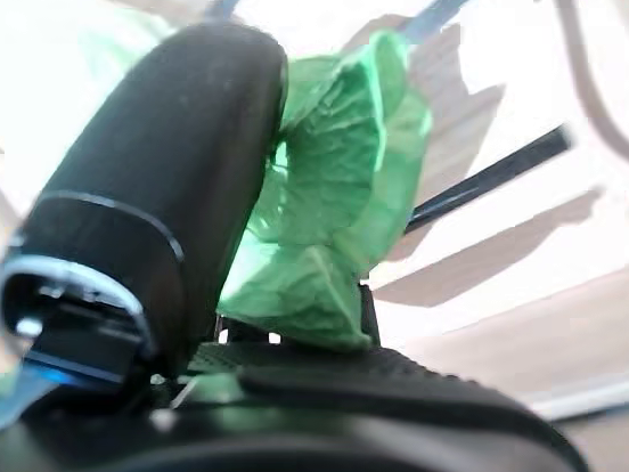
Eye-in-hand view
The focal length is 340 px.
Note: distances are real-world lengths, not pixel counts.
### Say how far the spot at (456, 139) is from the spot at (441, 268).
66 mm

### Say how far the spot at (47, 404) is from the spot at (519, 33).
189 mm

### Say how far the spot at (394, 282) is from the spot at (18, 409).
182 mm

### How far is the spot at (18, 409) from where the picture was taken?
42 mm

### Say the depth of the spot at (456, 139).
170 mm

### How far does the camera sit from the spot at (401, 26)?
161 mm

### does the spot at (47, 404) sit closer to the lens than the spot at (519, 33) does
yes

### How much distance separates the camera from the spot at (394, 282)?
203 mm

